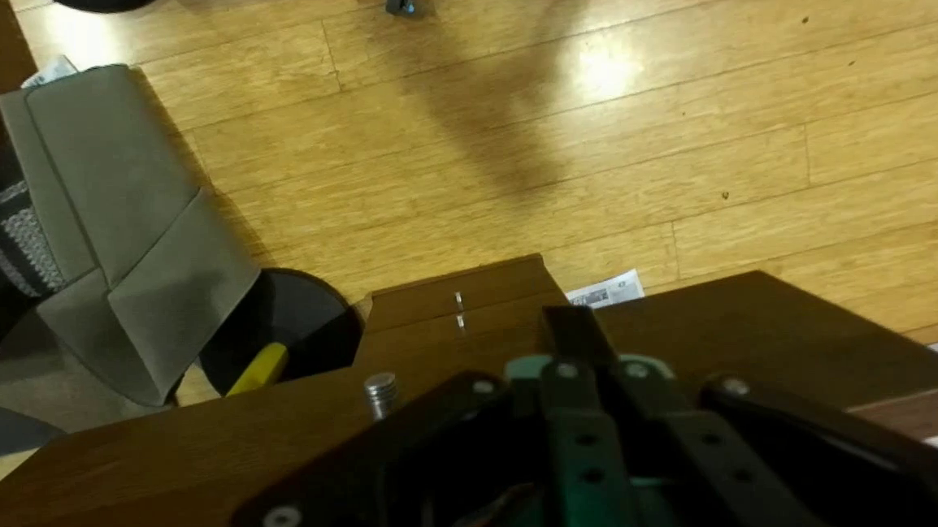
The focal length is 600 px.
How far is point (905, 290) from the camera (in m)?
1.339
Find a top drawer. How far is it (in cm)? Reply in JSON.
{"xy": [510, 280], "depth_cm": 113.7}
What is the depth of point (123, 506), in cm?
20.6
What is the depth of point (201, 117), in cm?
116.3
